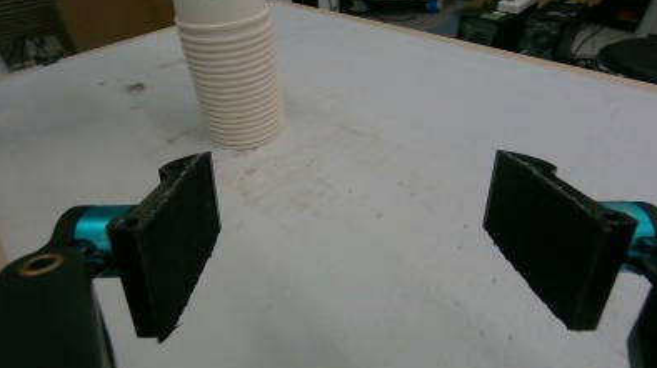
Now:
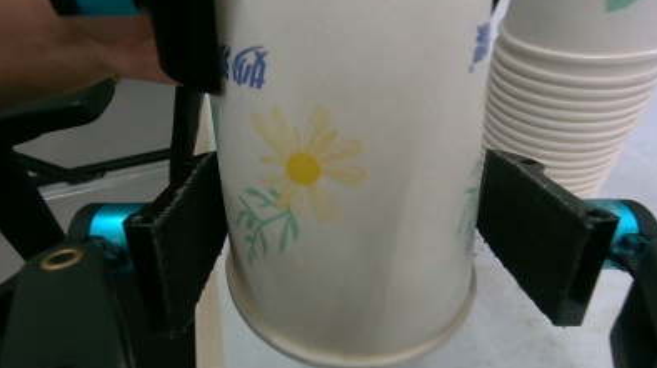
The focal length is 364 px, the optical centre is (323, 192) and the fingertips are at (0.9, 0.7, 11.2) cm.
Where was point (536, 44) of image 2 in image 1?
[199, 23]
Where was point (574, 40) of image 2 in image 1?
[213, 17]
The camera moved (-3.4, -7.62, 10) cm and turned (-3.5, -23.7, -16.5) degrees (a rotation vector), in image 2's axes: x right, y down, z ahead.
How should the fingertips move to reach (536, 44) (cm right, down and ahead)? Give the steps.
In image 1: (199, 23)
Lens distortion: small
With the camera's turn undone = (199, 23) rotated by (3.5, 23.7, 16.5) degrees = (407, -7)
Disparity in x = 407 - 536 = -129 px
Pixels from centre = 407 - 323 = 84 px
Depth = (focal length · move right - pixels from centre · move ahead) / disparity = (364 · (-3.4) - 84 · 10) / (-129) = (-1237.6 - 840) / (-129) = -2077.6 / (-129) = 16.1 cm
Right of the camera ≈ 9.5 cm
Down from the camera ≈ -6.7 cm
Offset = (right, down, depth) - fingertips = (9.5, -6.7, 16.1) - (0.9, 0.7, 11.2) = (8.6, -7.4, 4.9) cm
Between the fingers? no
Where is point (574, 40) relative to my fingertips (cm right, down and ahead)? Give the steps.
In image 1: (213, 17)
Lens distortion: small
With the camera's turn undone = (213, 17) rotated by (3.5, 23.7, 16.5) degrees = (423, -12)
Disparity in x = 423 - 574 = -151 px
Pixels from centre = 423 - 323 = 100 px
Depth = (focal length · move right - pixels from centre · move ahead) / disparity = (364 · (-3.4) - 100 · 10) / (-151) = (-1237.6 - 1000) / (-151) = -2237.6 / (-151) = 14.8 cm
Right of the camera ≈ 10.3 cm
Down from the camera ≈ -6.3 cm
Offset = (right, down, depth) - fingertips = (10.3, -6.3, 14.8) - (0.9, 0.7, 11.2) = (9.4, -7.0, 3.6) cm
Between the fingers? no
